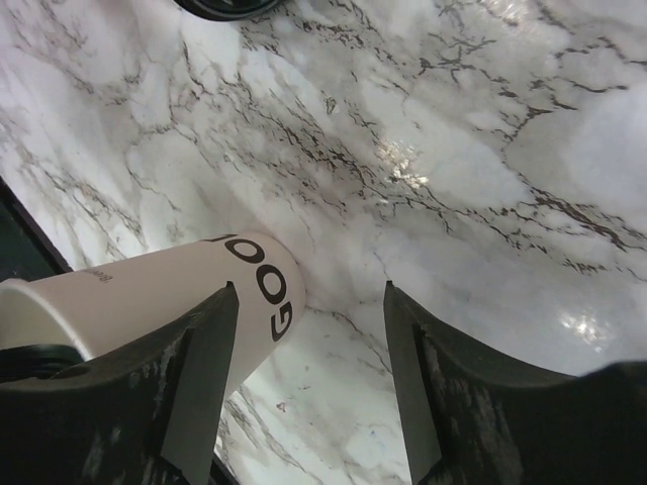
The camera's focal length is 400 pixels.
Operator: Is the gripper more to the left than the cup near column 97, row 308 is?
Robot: No.
